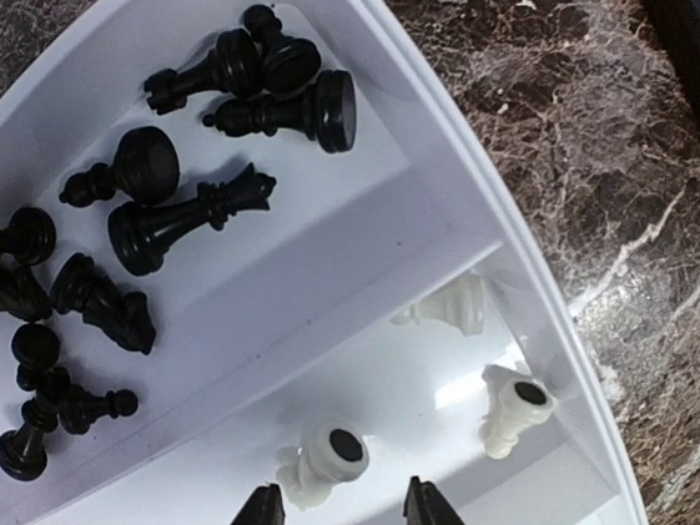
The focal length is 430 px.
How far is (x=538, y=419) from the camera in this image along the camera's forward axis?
10.9 centimetres

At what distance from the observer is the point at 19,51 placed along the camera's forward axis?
10.1 cm

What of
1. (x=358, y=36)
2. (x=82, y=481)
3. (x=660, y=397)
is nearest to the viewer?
(x=358, y=36)

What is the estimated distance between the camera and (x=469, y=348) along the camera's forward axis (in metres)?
0.113

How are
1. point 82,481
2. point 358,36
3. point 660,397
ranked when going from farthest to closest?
point 660,397, point 82,481, point 358,36

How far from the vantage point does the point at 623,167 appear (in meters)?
0.111

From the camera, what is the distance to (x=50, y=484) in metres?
0.118

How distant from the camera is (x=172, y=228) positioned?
3.79 inches

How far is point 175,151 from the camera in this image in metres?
0.103

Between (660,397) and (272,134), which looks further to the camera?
(660,397)

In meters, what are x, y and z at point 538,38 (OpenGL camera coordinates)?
(0.055, 0.065, -0.105)

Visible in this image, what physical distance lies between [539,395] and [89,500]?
0.159m

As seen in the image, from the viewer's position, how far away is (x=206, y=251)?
108 millimetres

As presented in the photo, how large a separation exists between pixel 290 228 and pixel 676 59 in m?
0.138

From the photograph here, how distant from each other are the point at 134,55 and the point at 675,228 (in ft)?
0.535

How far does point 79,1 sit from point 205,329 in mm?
113

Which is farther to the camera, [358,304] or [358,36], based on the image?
[358,304]

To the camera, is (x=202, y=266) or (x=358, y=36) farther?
(x=202, y=266)

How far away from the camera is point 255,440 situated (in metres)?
0.117

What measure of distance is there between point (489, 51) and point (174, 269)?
0.106 metres

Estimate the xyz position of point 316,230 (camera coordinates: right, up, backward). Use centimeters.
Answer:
(-0.9, 0.8, -10.8)

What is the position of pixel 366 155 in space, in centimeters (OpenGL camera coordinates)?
(0.4, 2.7, -10.6)

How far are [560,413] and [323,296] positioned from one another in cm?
7.7
